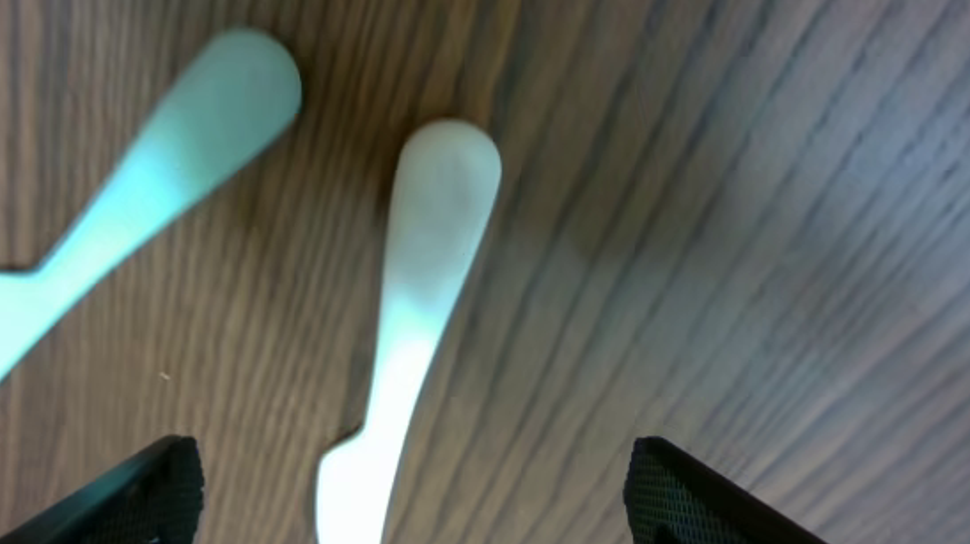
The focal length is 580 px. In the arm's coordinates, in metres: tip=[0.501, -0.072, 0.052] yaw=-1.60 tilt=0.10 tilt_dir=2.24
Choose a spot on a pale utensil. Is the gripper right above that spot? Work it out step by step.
Pale utensil: pixel (224, 112)
Spot straight below the gripper: (421, 293)
Offset right in the picture ≈ -0.043 m
Offset up in the picture ≈ 0.045 m
Picture right, in the arm's axes = (cos(yaw), sin(yaw)) = (cos(-1.60), sin(-1.60)) = (-0.029, -1.000)
Picture up, in the arm's axes = (-sin(yaw), cos(yaw)) = (1.000, -0.029)
Move = offset right × picture right + offset up × picture up = -0.043 × (-0.029, -1.000) + 0.045 × (1.000, -0.029) = (0.046, 0.042) m
Target = tip + move = (0.501, -0.072) + (0.046, 0.042) = (0.547, -0.030) m
Distance to move = √(0.046² + 0.042²) = 0.062 m
Lined up (within 0.02 m)? 0.062 ≥ 0.02, so no
